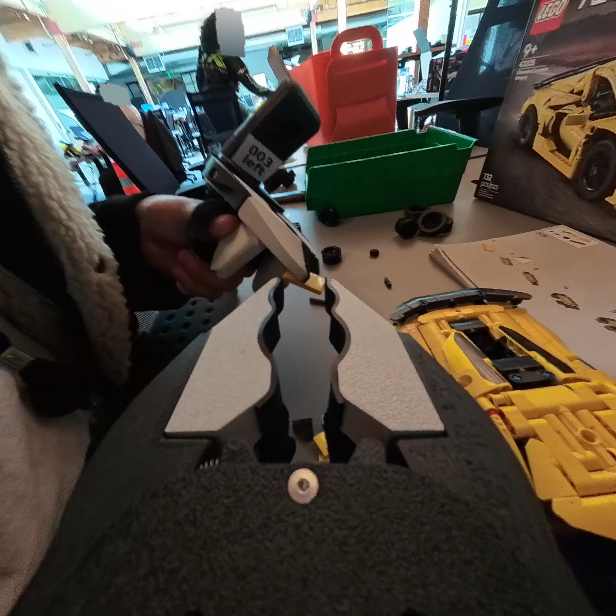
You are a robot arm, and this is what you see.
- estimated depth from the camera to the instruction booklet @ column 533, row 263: 0.315 m
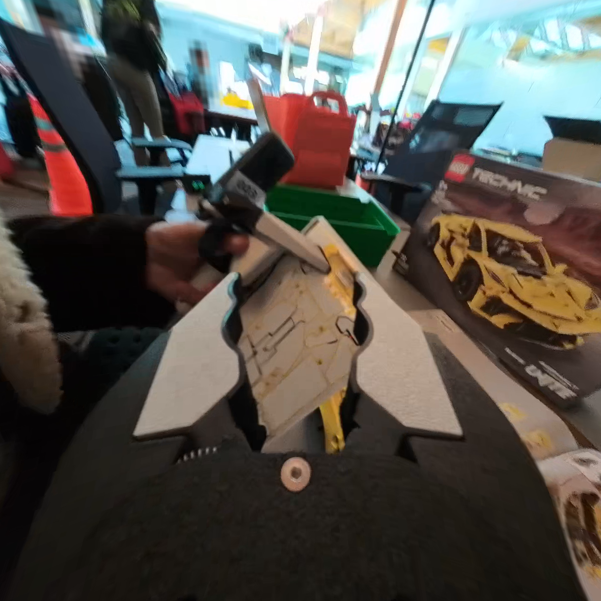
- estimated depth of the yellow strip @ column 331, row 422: 0.246 m
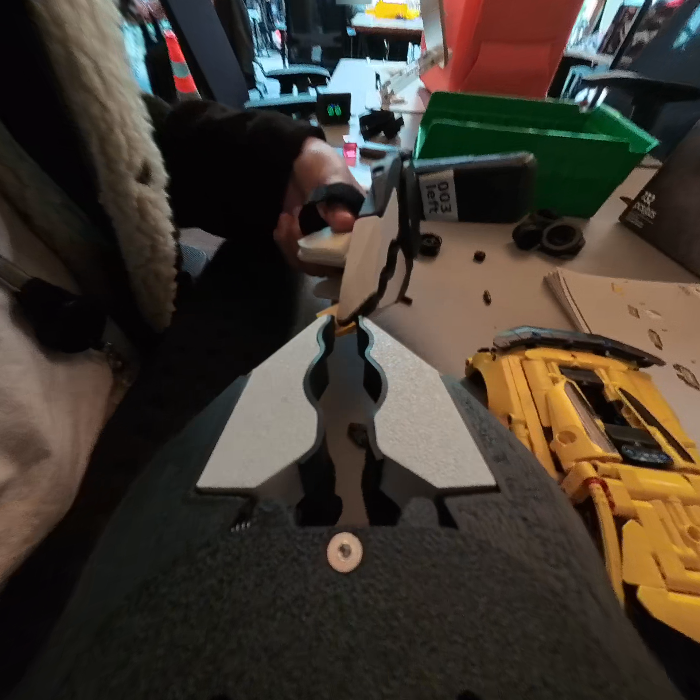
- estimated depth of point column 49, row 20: 0.119 m
